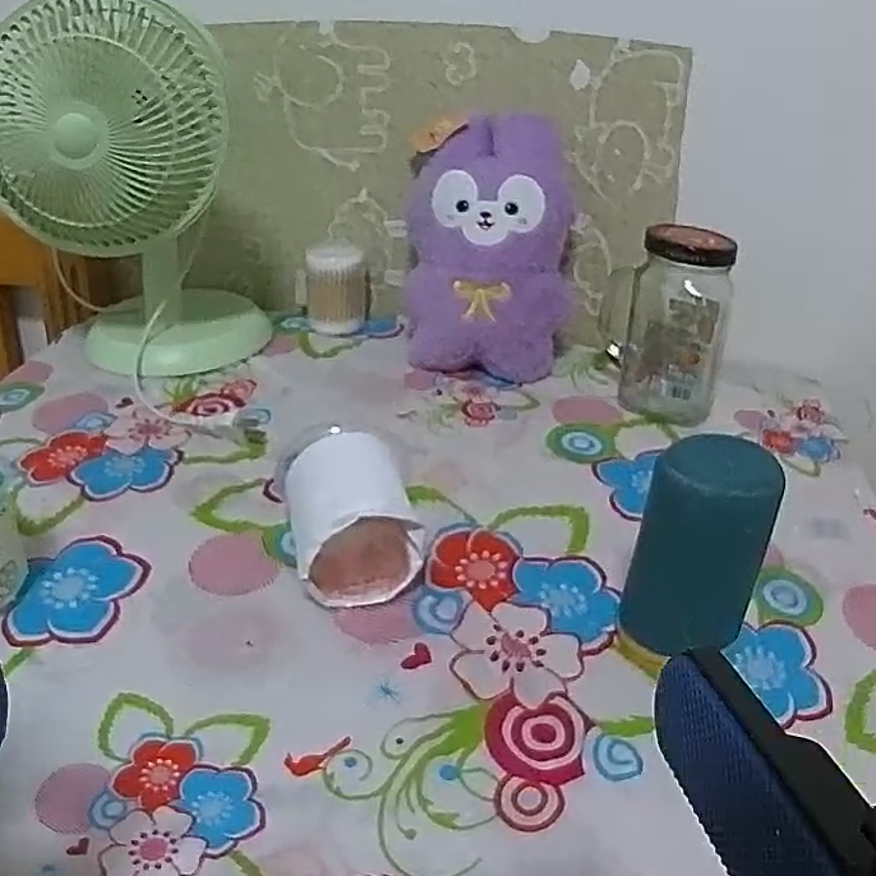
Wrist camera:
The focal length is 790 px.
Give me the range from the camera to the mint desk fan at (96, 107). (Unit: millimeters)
around 507 millimeters
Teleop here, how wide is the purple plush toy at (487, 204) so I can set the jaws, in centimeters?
around 12.2 centimeters
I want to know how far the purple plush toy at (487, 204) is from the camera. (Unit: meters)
around 0.600 meters
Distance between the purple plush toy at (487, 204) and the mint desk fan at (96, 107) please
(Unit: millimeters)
around 309 millimeters
